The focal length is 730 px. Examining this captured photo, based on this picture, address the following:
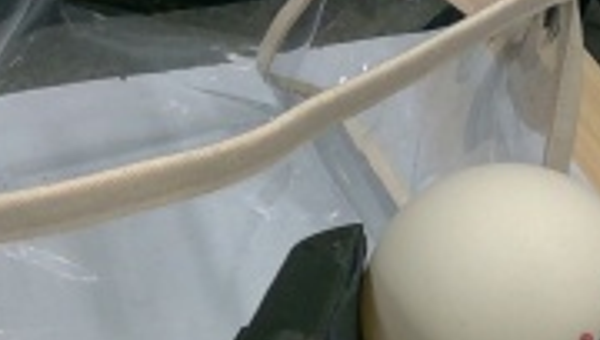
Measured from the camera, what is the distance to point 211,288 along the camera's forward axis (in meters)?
0.374

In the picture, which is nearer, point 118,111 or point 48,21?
point 48,21

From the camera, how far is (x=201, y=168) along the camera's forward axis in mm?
146

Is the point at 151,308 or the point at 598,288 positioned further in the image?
the point at 151,308

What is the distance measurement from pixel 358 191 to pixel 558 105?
7.52 inches

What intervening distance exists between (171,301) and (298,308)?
299 mm

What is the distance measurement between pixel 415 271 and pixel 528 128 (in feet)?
0.645

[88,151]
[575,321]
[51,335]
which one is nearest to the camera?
[575,321]

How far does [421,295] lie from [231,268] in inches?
11.98

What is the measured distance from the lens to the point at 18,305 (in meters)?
0.366

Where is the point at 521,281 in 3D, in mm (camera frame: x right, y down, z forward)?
(25, 13, 78)

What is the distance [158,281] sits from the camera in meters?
0.376

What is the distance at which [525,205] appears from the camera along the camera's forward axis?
0.086 metres

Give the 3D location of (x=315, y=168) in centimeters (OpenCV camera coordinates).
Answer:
(1.0, 0.0, 43.1)

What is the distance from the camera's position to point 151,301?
0.368 m

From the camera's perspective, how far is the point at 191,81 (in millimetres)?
467

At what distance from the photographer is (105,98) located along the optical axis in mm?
456

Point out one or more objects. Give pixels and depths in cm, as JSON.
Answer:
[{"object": "white ball", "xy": [508, 305], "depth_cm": 7.8}]
